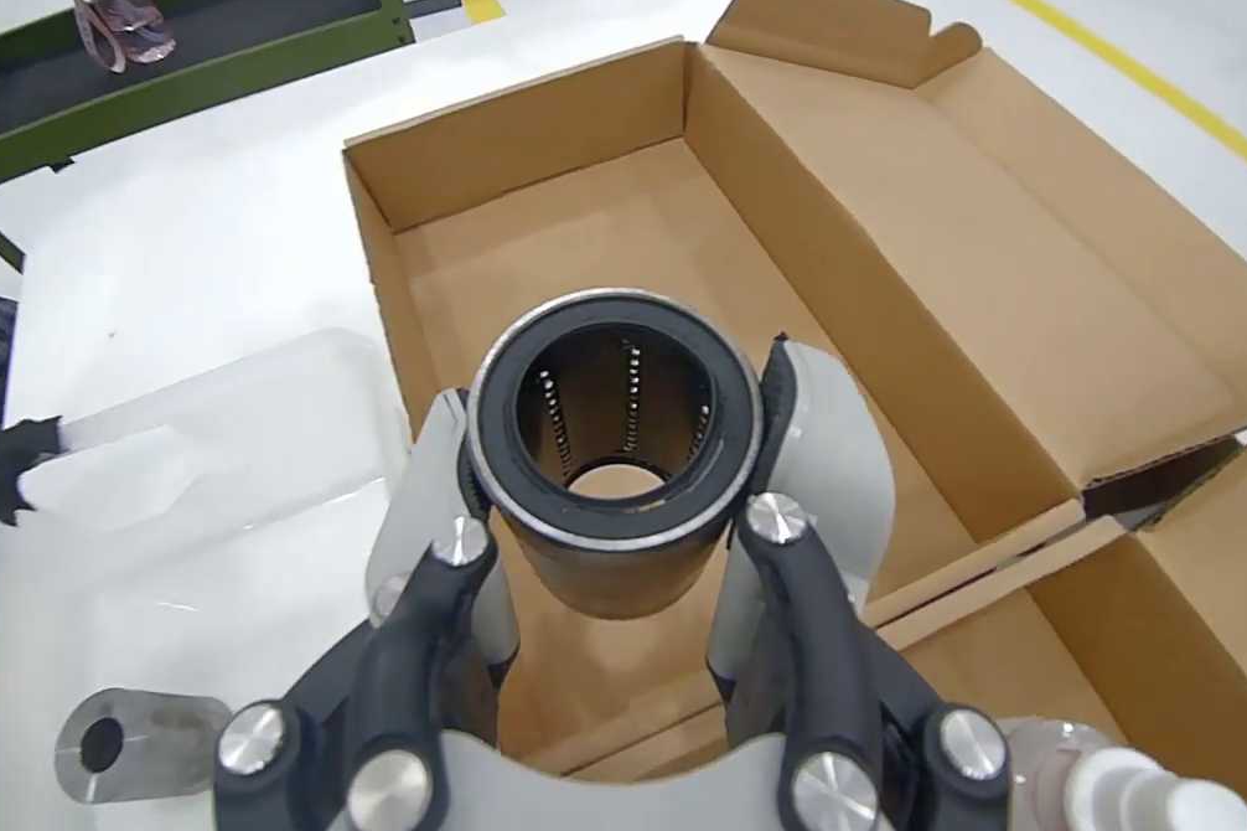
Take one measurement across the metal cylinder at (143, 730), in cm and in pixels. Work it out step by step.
Actual span ≈ 3.8 cm
Edge pixels: (136, 800), (148, 691)
Span in the image = √((148 - 136)² + (800 - 691)²) = 110 px
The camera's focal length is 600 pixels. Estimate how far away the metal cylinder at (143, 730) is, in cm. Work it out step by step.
Depth = focal length · actual span / span in the image = 600 · 3.8 / 110 = 20.7 cm
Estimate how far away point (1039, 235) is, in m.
0.33
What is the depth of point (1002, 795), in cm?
6.3
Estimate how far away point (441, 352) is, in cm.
32.8
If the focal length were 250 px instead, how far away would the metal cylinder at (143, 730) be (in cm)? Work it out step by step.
Depth = focal length · actual span / span in the image = 250 · 3.8 / 110 = 8.6 cm
